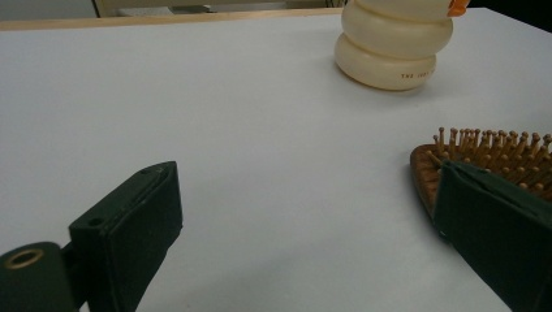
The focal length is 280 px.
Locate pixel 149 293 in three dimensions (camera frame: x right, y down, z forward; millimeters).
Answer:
(-58, 62, 127)

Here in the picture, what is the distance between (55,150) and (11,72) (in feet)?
0.413

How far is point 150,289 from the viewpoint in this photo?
0.128 metres

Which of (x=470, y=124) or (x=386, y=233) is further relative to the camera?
(x=470, y=124)

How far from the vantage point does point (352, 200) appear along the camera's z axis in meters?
0.176

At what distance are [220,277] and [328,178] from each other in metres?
0.092

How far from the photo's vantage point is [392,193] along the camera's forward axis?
183 millimetres

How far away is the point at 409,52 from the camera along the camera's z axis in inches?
9.63

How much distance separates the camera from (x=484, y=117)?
0.854 ft

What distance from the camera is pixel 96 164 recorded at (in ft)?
0.585

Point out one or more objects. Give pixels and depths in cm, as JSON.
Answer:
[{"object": "cream ribbed pot", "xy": [395, 46], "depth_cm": 24.3}, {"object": "hairbrush", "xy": [484, 156], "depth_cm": 18.8}]

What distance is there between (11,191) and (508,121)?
0.381 m

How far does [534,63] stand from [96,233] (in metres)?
0.502

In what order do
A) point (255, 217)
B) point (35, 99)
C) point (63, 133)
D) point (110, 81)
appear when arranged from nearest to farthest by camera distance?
1. point (255, 217)
2. point (63, 133)
3. point (35, 99)
4. point (110, 81)

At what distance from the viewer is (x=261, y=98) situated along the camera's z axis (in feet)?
0.819

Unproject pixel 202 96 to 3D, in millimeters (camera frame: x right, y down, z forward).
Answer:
(-64, -51, 243)

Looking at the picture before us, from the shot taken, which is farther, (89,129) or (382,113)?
(382,113)

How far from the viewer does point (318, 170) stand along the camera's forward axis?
192mm
